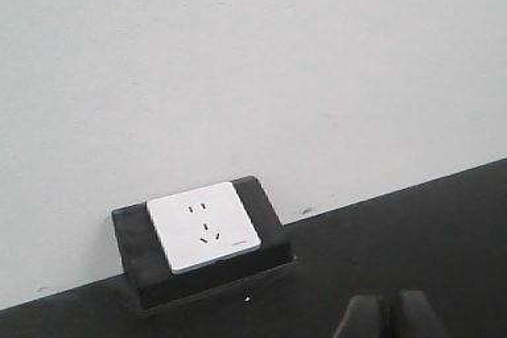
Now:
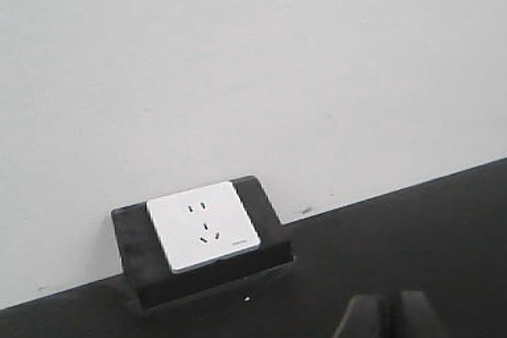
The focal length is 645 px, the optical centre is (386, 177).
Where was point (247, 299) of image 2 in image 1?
[247, 299]
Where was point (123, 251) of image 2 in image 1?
[123, 251]
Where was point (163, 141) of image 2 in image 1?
[163, 142]
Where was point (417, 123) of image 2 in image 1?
[418, 123]
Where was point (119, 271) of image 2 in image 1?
[119, 271]
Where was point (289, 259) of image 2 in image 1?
[290, 259]
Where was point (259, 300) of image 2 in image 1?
[259, 300]
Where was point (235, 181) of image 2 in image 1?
[235, 181]
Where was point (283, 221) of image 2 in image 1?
[283, 221]
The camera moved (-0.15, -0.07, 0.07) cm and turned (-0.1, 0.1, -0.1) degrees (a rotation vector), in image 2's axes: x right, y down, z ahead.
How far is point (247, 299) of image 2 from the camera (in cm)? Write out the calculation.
In image 1: (247, 299)
Lens distortion: small
Without the rotation = (247, 299) rotated by (0.1, -0.1, 0.1) degrees = (246, 298)
Disparity in x = 246 − 247 = -1 px, too small to triangulate
Estimated depth ≈ 58.9 cm
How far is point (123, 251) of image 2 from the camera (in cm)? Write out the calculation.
In image 1: (123, 251)
Lens distortion: small
Without the rotation = (123, 251) rotated by (0.1, -0.1, 0.1) degrees = (122, 249)
Disparity in y = 249 − 251 = -2 px, too small to triangulate
Estimated depth ≈ 60.3 cm
